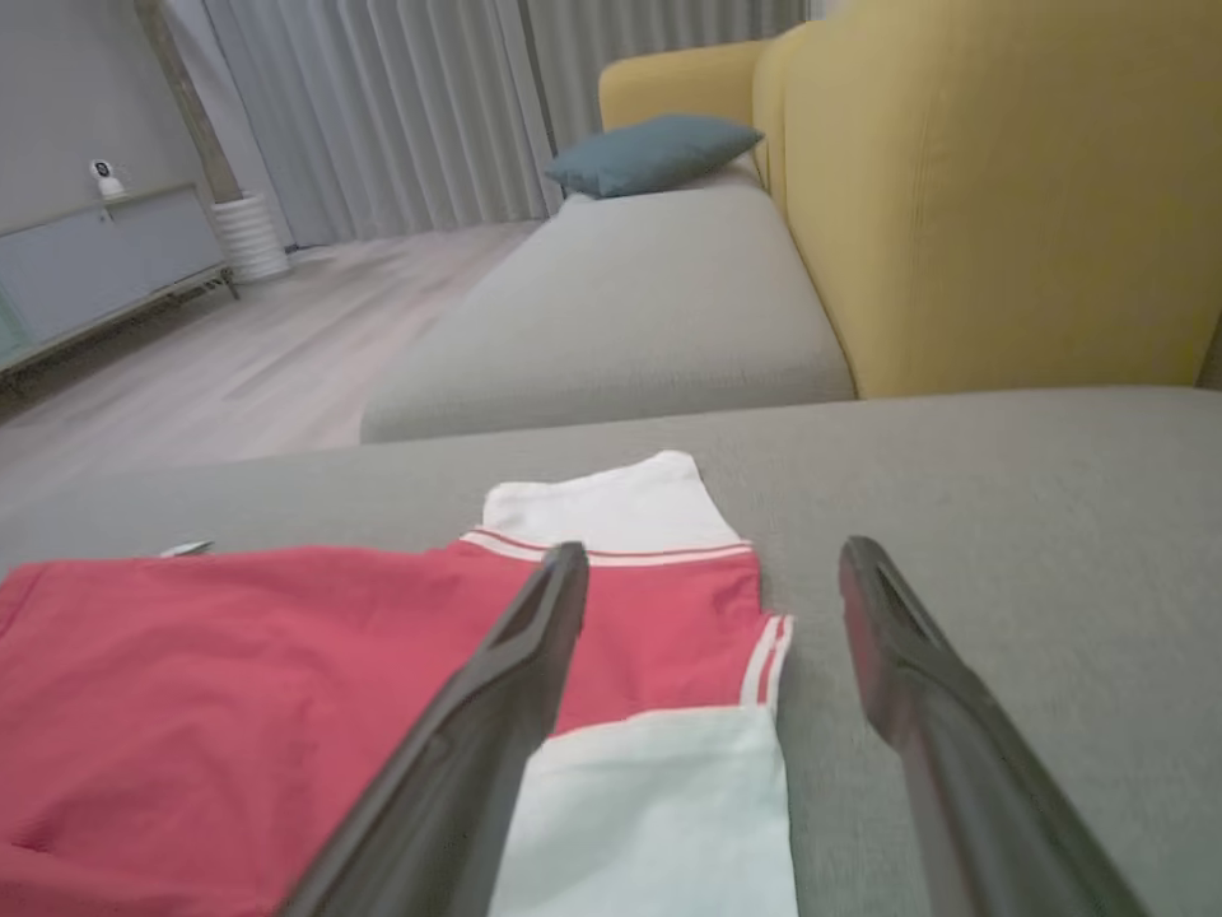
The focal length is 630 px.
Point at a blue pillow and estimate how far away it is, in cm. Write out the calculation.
Pixel: (656, 154)
Opposite edges: (560, 183), (747, 127)
Size in pixels = √((747 - 560)² + (183 - 127)²) = 195 px
Actual size ≈ 52.5 cm
Distance = focal length · actual size / size in pixels = 630 · 52.5 / 195 = 169.6 cm
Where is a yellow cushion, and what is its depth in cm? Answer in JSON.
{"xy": [1029, 135], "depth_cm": 47.1}
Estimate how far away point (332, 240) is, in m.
3.693
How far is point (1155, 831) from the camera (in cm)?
20.6
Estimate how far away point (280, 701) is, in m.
0.271
